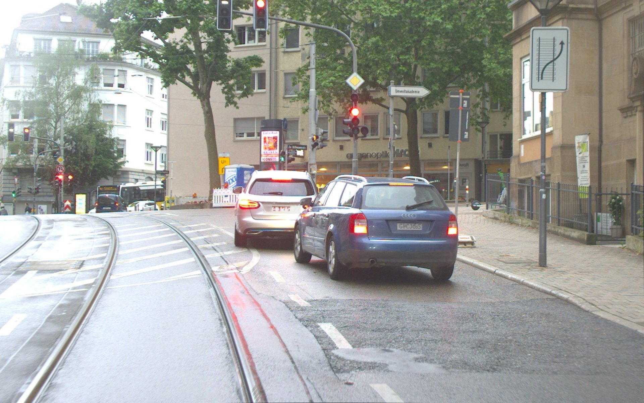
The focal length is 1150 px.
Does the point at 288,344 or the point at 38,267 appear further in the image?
the point at 38,267

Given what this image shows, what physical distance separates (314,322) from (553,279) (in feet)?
19.4

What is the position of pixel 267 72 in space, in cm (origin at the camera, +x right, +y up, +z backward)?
(-336, 799, -7422)

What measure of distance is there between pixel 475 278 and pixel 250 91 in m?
58.6

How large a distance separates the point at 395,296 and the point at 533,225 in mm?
14010

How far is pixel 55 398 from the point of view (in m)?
7.60

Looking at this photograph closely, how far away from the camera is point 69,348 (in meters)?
9.66

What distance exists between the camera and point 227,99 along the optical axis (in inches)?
2964

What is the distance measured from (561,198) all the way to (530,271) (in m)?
10.3

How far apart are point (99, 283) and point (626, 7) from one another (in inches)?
641

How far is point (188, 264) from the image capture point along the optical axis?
17.9 metres

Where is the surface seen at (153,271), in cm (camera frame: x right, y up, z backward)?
(-242, -107, -1673)

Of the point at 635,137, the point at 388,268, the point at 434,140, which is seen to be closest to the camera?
the point at 388,268

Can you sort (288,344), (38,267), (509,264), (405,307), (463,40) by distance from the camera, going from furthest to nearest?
1. (463,40)
2. (509,264)
3. (38,267)
4. (405,307)
5. (288,344)

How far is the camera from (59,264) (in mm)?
17460

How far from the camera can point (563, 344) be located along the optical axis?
10.8 m

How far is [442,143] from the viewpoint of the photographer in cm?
6744

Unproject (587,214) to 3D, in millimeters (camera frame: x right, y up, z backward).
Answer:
(6343, -389, -27249)

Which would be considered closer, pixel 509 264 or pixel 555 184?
pixel 509 264

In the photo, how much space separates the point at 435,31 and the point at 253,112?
16923mm

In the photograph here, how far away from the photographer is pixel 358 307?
42.6 ft

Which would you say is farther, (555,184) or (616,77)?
(555,184)

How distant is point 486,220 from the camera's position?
97.1 feet
